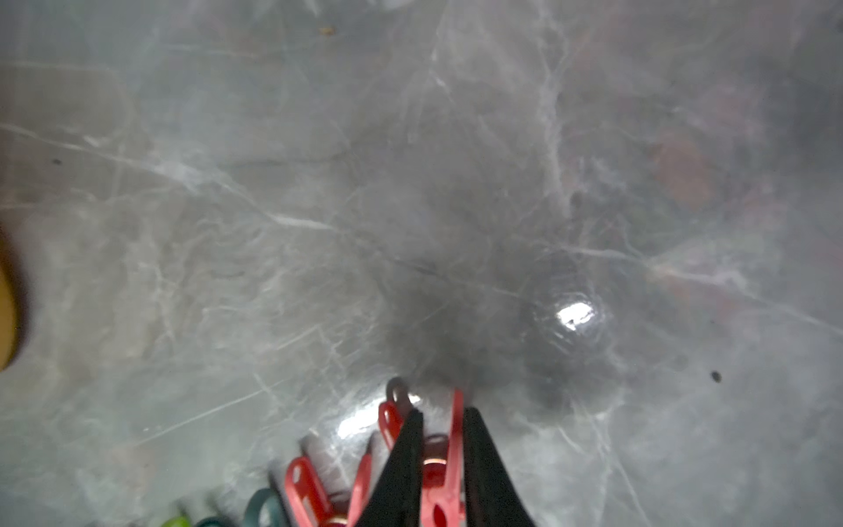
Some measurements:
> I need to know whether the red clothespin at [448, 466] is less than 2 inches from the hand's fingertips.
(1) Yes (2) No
1
